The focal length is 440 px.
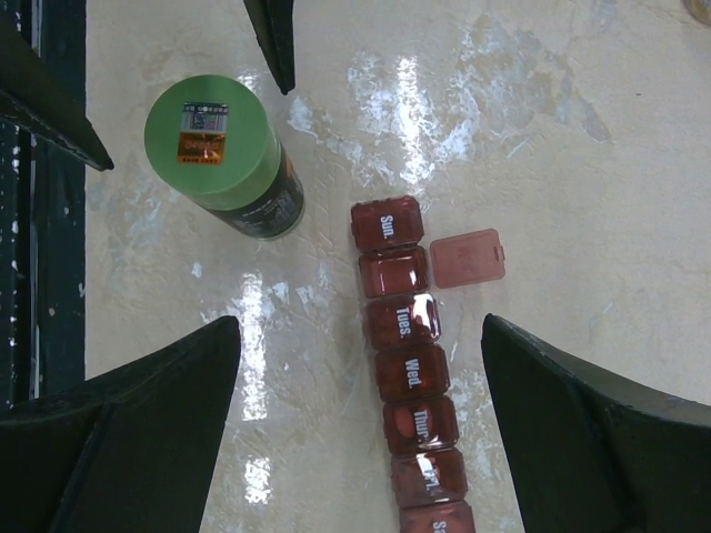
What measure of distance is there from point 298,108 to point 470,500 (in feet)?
0.864

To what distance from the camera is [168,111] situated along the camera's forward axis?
17.2 cm

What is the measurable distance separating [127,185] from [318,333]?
0.506 feet

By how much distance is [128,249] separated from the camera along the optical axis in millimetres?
273

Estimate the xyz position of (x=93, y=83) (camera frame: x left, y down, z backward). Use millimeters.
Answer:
(177, -124, -283)

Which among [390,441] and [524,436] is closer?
[524,436]

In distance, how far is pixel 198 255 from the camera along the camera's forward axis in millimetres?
272

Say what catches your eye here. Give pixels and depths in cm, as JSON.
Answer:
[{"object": "green bottle", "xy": [267, 205], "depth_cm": 20.7}, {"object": "table", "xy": [578, 133], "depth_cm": 27.8}, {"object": "weekly pill organizer", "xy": [406, 366], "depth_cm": 24.1}]

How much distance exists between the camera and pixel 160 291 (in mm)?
270

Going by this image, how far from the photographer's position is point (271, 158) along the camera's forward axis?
181 millimetres

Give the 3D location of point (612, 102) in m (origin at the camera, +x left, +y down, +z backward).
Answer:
(-0.161, -0.110, -0.280)

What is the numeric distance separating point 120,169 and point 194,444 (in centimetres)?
23.1

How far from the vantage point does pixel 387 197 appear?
0.274 meters

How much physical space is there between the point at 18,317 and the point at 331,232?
20.1cm

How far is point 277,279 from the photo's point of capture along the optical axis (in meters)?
0.270

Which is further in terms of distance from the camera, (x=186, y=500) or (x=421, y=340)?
(x=421, y=340)

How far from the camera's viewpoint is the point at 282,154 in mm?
198

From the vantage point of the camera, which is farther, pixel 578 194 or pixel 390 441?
pixel 578 194
